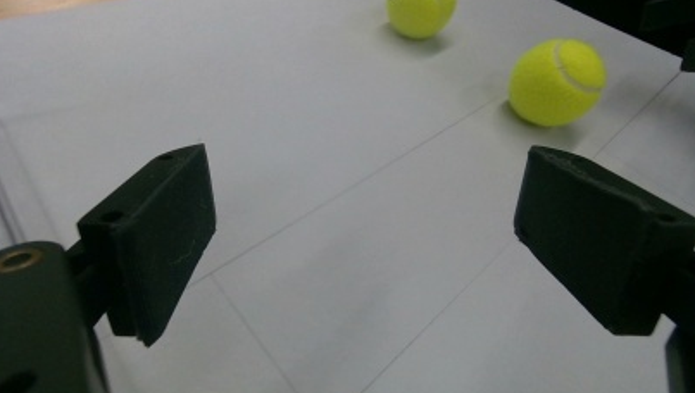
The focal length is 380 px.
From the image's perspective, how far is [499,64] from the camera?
14.78 inches

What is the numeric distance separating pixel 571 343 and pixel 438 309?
73mm

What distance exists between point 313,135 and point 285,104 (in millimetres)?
38

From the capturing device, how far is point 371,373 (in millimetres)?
175

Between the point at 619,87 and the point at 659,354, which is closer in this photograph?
the point at 659,354

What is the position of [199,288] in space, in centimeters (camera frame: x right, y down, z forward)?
(-7.4, 4.6, 18.6)

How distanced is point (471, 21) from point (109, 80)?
370 mm

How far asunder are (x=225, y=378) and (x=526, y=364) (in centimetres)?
14.8

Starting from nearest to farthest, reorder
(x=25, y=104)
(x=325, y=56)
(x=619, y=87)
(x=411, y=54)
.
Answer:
(x=25, y=104), (x=325, y=56), (x=411, y=54), (x=619, y=87)

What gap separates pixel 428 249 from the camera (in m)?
0.224

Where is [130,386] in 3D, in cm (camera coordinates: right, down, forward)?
(-9.2, 8.1, 15.5)

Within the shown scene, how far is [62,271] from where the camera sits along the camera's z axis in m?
0.059

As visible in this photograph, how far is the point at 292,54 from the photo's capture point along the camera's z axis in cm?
32.9

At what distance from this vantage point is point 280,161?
248mm

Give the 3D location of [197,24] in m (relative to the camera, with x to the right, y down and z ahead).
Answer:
(-0.136, -0.156, 0.337)

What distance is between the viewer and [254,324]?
7.08 inches

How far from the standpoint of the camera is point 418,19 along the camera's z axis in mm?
347

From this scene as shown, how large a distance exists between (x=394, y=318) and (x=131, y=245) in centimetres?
15.3

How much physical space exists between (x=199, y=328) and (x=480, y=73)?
32.4 centimetres

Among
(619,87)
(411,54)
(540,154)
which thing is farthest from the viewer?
(619,87)

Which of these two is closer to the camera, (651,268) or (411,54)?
(651,268)

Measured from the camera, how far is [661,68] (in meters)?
0.428

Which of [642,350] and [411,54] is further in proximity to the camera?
[411,54]
